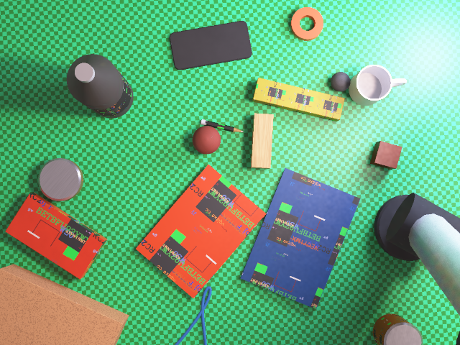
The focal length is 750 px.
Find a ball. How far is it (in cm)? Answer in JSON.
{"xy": [206, 139], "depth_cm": 146.5}
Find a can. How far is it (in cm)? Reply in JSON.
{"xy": [60, 180], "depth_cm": 148.1}
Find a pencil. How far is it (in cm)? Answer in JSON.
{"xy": [220, 126], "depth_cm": 151.2}
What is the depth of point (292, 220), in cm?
150.9
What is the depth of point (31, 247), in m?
1.474
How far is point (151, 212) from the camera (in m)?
1.516
